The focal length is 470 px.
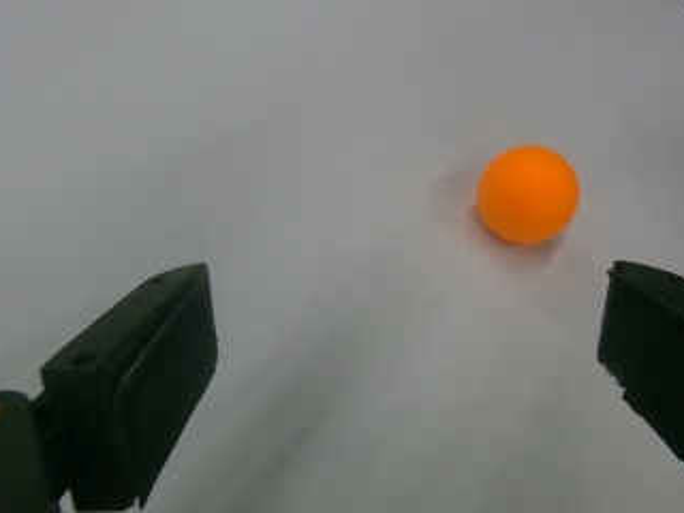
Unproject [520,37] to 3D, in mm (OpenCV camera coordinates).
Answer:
(113, -138, 286)

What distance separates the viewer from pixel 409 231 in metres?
0.19

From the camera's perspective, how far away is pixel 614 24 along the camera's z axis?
1.030ft

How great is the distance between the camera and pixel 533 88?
26.0 cm

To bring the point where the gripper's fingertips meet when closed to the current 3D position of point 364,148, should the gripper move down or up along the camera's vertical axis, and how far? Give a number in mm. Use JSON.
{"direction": "up", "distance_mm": 58}

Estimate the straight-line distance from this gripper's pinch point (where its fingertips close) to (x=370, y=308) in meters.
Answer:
0.06

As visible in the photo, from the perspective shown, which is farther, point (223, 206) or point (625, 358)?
point (223, 206)

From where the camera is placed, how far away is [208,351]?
0.09 m

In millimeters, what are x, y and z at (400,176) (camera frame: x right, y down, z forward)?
(27, -36, 210)

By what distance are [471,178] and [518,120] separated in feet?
0.18

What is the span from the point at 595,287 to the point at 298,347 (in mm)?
128

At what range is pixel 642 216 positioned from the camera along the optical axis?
0.22m

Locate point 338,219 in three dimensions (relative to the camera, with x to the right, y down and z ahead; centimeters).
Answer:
(-0.1, -1.5, 19.2)

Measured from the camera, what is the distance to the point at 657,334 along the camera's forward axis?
0.229ft

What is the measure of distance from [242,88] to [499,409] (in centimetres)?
18.1

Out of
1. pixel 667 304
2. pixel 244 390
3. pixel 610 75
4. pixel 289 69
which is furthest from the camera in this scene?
pixel 610 75

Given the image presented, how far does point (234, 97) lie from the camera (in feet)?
0.72

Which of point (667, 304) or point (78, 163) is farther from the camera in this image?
point (78, 163)

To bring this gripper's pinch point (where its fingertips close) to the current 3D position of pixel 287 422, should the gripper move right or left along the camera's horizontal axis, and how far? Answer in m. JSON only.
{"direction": "left", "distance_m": 0.032}

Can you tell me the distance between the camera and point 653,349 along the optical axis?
7.0 centimetres

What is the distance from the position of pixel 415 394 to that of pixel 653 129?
0.22 m

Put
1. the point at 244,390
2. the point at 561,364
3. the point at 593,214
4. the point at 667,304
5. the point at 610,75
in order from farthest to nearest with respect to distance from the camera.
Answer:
1. the point at 610,75
2. the point at 593,214
3. the point at 561,364
4. the point at 244,390
5. the point at 667,304

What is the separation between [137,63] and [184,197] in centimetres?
8.4

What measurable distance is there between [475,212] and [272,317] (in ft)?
0.33

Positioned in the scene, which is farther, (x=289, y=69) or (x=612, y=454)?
(x=289, y=69)

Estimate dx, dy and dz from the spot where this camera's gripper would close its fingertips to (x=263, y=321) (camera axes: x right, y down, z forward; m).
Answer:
(-0.042, 0.015, 0.051)

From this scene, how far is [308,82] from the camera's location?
0.23 m
